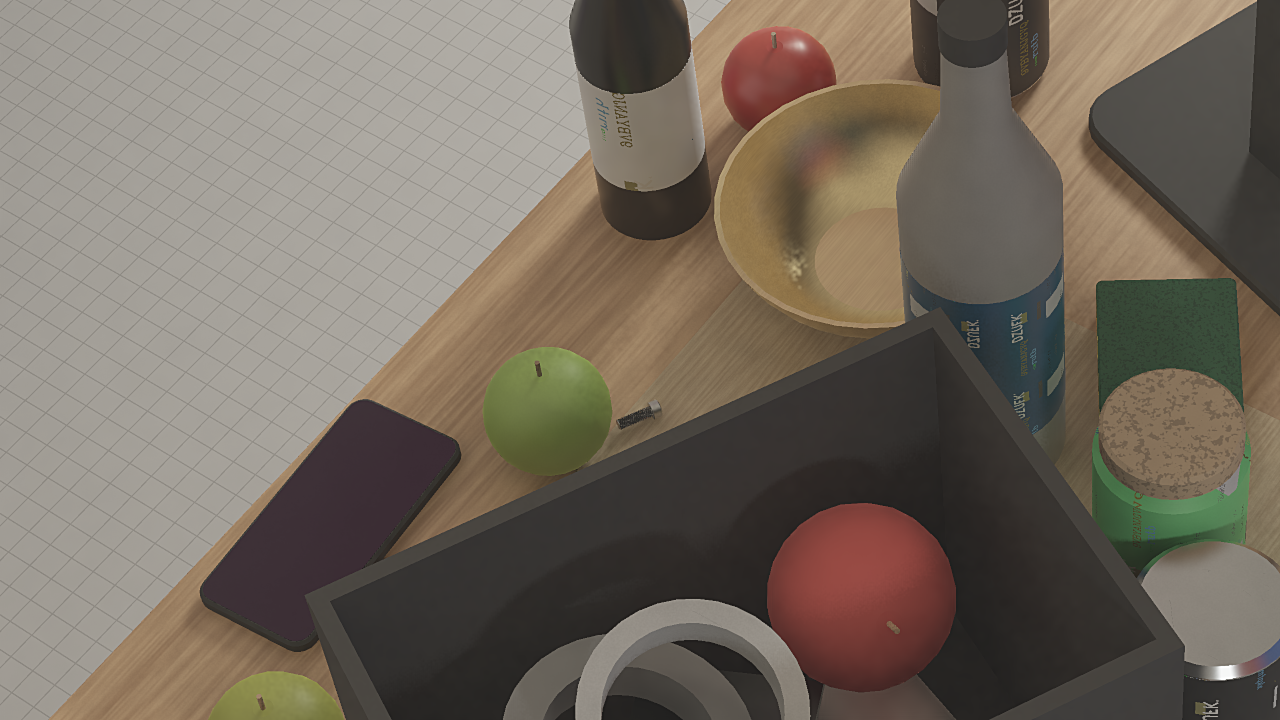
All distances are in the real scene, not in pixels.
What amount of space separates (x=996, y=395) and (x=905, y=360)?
0.05m

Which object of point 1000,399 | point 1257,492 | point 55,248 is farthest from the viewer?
point 55,248

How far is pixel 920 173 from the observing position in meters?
1.50

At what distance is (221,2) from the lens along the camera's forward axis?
315.8 cm

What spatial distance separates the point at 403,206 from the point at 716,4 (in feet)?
1.18

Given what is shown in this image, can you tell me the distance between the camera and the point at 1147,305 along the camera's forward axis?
1.68 meters

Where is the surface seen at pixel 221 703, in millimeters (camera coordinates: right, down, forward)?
(-195, 160, 1556)

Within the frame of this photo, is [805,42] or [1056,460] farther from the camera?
[805,42]

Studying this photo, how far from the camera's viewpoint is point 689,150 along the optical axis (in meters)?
1.73

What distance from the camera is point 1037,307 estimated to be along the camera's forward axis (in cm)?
154.5

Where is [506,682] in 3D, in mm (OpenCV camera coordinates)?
(-59, 143, 1482)

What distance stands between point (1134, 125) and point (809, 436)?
40.4cm

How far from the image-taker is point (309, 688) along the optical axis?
1.56 meters

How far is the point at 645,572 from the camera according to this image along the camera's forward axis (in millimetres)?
1470

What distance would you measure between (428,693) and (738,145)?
0.41 m

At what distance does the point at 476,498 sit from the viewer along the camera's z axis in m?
1.68

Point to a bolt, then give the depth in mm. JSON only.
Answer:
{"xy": [641, 415], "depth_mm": 1693}

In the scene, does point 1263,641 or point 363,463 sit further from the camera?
point 363,463
